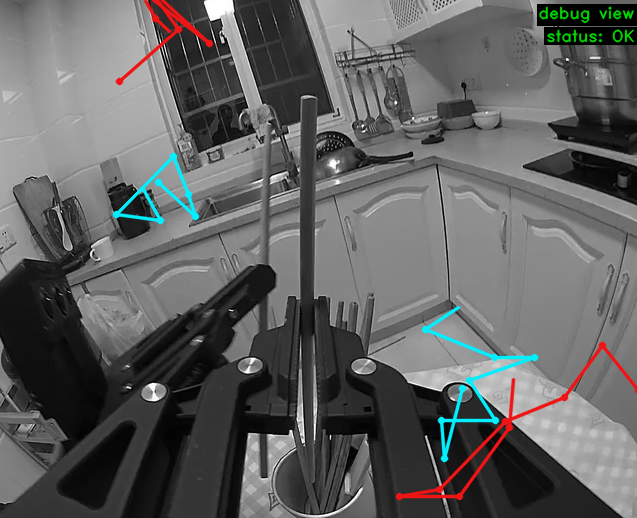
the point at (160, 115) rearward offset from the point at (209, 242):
0.25 meters.
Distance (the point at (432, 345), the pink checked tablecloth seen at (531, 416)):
1.09 meters.
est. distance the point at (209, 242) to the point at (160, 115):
0.83 meters.
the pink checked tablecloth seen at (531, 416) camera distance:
0.27 meters.
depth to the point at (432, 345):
1.32 meters.
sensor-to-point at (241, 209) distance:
1.10 meters.
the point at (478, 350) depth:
1.18 meters.
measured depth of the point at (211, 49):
1.30 meters.
